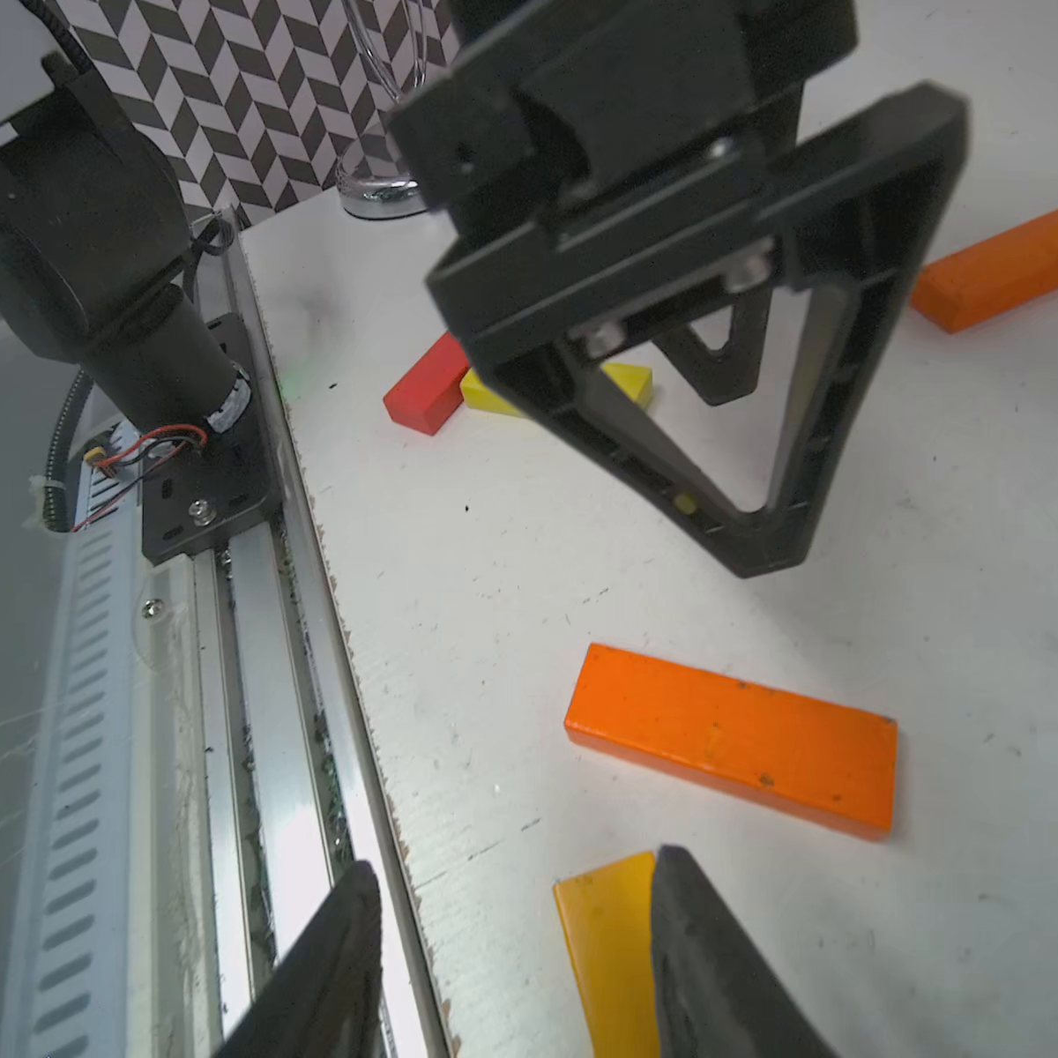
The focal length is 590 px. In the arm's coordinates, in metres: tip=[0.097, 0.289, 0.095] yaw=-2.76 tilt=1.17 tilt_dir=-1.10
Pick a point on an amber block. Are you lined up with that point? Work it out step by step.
Amber block: at (608, 952)
Where the gripper would land, going straight down: (555, 966)
Error right in the image ~ 0.016 m
Error up in the image ~ 0.001 m
Image right, in the arm's axes = (cos(yaw), sin(yaw)) = (cos(-2.76), sin(-2.76)) = (-0.928, -0.372)
Image up, in the arm's axes = (-sin(yaw), cos(yaw)) = (0.372, -0.928)
Move = error right * image right + error up * image up = 0.016 * (-0.928, -0.372) + 0.001 * (0.372, -0.928) = (-0.014, -0.007) m
Goal = tip + move = (0.097, 0.289) + (-0.014, -0.007) = (0.083, 0.282) m
Distance to move = sqrt((-0.014)**2 + (-0.007)**2) = 0.016 m
Lined up (within 0.02 m)? 0.016 < 0.02, so yes
